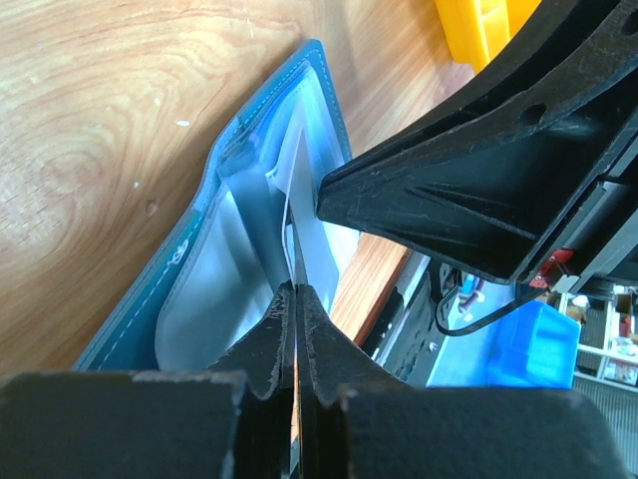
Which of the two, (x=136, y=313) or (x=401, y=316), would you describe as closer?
(x=136, y=313)

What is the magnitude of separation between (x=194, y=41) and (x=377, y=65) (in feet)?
0.422

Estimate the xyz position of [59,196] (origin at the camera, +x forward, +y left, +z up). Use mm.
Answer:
(101, 63, 11)

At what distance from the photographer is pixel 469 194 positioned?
0.515 feet

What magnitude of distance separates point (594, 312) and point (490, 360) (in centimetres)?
435.2

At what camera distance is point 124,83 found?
4.40 inches

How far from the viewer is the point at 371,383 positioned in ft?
0.239

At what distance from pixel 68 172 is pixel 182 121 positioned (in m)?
0.039

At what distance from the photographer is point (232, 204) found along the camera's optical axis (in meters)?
0.134

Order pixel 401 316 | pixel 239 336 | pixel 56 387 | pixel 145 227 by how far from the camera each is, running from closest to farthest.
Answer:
1. pixel 56 387
2. pixel 145 227
3. pixel 239 336
4. pixel 401 316

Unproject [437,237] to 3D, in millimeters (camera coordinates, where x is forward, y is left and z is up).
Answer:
(170, -46, 1)

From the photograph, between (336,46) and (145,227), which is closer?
(145,227)

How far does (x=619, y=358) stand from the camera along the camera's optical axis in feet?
12.870

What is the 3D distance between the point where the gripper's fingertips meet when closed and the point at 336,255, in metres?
0.059

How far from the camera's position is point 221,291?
5.33 inches

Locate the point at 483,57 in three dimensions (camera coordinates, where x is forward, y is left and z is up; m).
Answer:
(0.298, -0.112, 0.124)

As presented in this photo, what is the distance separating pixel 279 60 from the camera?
0.164m

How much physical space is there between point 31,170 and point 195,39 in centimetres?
6.4

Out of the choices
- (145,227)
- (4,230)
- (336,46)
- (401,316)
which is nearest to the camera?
(4,230)

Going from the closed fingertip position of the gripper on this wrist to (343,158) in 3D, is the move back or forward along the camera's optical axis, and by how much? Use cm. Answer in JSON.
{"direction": "forward", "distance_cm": 5.3}

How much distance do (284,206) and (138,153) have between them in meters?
0.051

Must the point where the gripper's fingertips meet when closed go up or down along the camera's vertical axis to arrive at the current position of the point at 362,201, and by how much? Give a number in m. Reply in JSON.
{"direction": "up", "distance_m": 0.033}

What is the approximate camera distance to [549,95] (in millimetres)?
132

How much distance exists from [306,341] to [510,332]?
2.277ft

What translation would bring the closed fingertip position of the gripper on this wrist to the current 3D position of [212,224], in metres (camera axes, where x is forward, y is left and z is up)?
(-0.022, 0.024, 0.024)

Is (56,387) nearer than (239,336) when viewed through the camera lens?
Yes

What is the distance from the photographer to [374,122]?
23.9 centimetres
